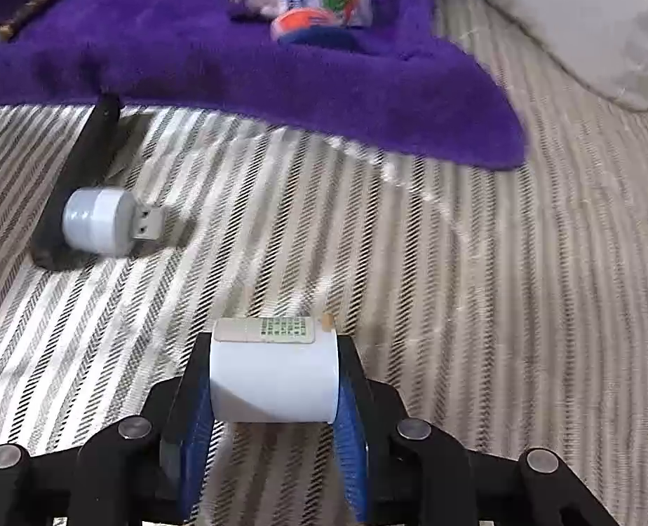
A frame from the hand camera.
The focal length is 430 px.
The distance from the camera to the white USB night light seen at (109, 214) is 12.7 cm.
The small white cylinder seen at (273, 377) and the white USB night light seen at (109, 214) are 7.8 cm apart.
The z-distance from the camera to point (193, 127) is 17.5 cm.
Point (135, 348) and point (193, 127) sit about 10.0 cm from each other.
